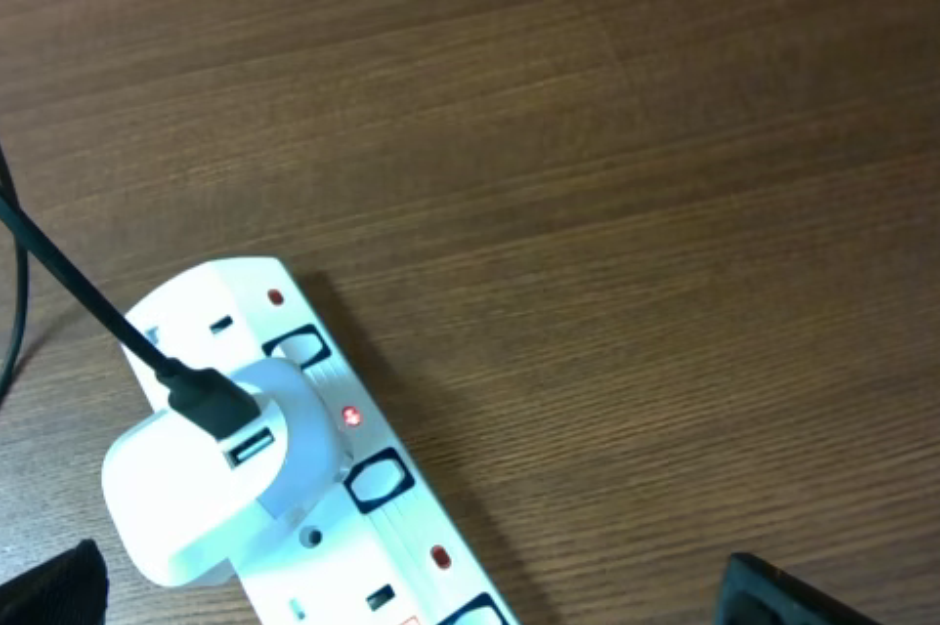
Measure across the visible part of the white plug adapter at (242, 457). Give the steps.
True span ≈ 6.7 cm
Opposite edges: (124, 542), (322, 402)
Apparent span = √((322 - 124)² + (542 - 402)²) = 242 px
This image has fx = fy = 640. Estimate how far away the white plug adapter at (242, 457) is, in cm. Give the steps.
Depth = focal length · true span / apparent span = 640 · 6.7 / 242 = 17.7 cm
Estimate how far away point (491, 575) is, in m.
0.211
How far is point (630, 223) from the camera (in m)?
0.248
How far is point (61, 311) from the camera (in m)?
0.267
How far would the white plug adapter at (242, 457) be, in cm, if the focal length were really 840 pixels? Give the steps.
Depth = focal length · true span / apparent span = 840 · 6.7 / 242 = 23.3 cm
